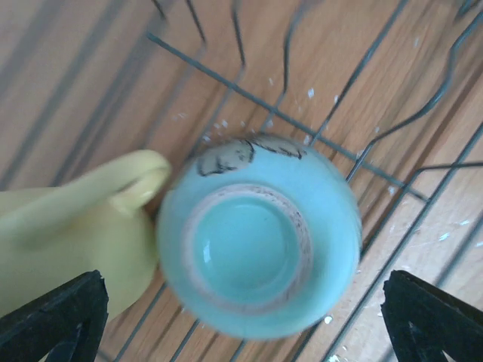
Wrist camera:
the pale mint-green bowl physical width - 101 millimeters
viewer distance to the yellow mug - 117 millimeters
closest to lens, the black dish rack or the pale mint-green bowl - the pale mint-green bowl
